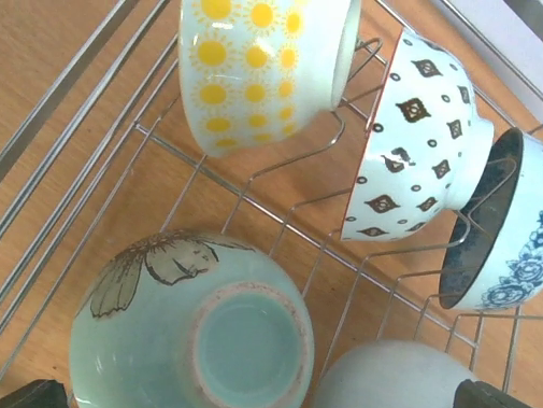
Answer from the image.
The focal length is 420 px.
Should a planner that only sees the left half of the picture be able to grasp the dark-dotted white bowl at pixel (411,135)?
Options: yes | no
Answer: no
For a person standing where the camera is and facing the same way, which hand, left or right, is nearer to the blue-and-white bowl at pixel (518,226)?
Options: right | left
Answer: right
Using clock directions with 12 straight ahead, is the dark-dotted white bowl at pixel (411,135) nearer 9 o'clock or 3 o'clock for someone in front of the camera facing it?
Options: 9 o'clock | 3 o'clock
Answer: 9 o'clock
